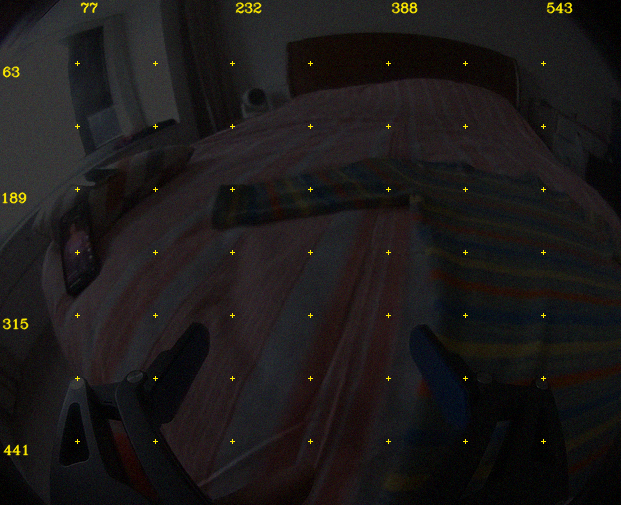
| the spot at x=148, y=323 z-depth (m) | 0.159 |
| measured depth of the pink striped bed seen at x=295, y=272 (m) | 0.189 |
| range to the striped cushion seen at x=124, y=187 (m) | 0.334 |
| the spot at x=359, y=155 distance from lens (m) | 0.389 |
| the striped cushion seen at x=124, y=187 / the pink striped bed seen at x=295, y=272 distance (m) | 0.385 |
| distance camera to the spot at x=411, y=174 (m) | 0.314 |
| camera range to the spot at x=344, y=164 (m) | 0.357 |
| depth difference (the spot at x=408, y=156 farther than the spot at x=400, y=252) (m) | 0.188 |
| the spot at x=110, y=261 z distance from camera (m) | 0.231 |
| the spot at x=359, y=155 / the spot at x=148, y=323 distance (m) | 0.396 |
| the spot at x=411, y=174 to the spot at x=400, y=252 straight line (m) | 0.185 |
